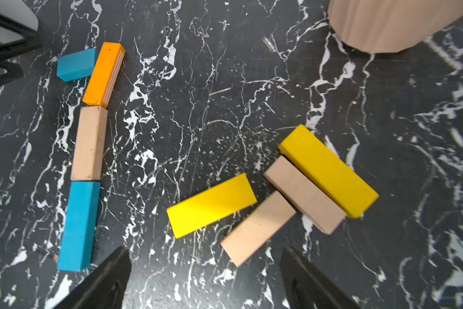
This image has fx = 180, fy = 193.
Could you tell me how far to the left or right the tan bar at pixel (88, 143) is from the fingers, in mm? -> Looks like 148 mm to the left.
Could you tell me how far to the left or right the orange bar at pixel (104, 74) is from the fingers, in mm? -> Looks like 141 mm to the left.
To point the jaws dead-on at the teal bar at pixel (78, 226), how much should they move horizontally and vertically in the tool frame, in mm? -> It's 145 mm to the left and 69 mm down.
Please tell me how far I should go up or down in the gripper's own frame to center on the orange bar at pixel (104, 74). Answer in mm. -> Go 71 mm up.
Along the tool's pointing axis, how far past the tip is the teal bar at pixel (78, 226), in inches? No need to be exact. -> It's 3 in.
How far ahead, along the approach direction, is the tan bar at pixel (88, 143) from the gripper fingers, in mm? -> 138 mm along the approach axis.
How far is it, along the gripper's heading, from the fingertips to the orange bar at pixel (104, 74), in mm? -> Estimated 195 mm.
